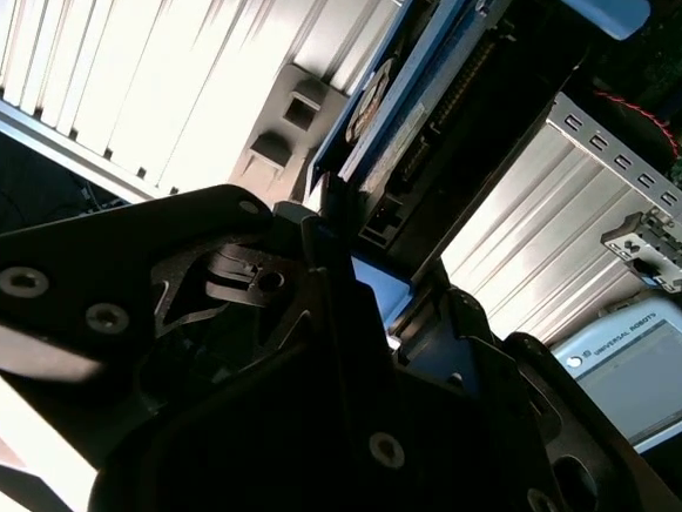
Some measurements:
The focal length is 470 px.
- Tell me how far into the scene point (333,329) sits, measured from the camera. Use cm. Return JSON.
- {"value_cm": 8.6}
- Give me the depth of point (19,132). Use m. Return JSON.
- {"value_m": 0.497}
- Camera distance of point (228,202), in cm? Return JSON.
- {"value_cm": 10.5}
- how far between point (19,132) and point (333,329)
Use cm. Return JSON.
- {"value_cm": 55.8}
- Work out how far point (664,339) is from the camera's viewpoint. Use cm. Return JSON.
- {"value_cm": 54.5}
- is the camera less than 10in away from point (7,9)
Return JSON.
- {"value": false}
